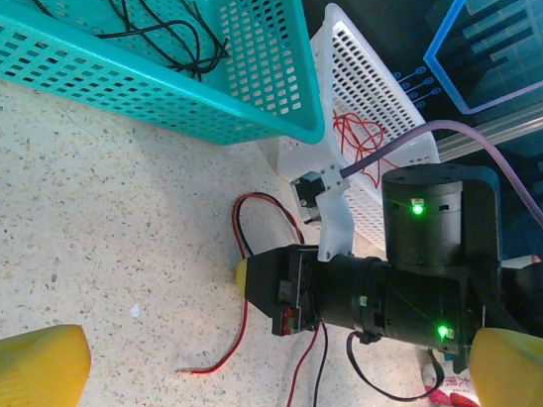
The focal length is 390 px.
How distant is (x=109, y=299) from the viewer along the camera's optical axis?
277mm

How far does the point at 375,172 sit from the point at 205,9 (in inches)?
15.60

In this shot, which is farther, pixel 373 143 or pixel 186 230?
pixel 373 143

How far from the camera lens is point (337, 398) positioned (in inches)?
17.42

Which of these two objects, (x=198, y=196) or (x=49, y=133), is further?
(x=198, y=196)

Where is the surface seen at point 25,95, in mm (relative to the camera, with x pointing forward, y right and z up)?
(273, -175, 77)

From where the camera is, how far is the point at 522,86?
733 millimetres

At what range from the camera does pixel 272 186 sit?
464 mm

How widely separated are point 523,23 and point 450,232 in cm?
56.2

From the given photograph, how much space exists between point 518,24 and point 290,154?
0.460m

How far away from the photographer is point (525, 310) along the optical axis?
22.2 centimetres

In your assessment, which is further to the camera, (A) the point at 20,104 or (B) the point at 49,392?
(A) the point at 20,104

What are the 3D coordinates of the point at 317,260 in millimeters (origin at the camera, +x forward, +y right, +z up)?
(303, 36, -45)

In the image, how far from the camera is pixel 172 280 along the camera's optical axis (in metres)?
0.321

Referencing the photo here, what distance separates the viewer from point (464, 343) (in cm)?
23.6

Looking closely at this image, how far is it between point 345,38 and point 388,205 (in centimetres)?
38.0

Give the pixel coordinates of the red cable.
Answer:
(242,331)

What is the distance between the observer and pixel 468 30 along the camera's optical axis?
61.5 centimetres
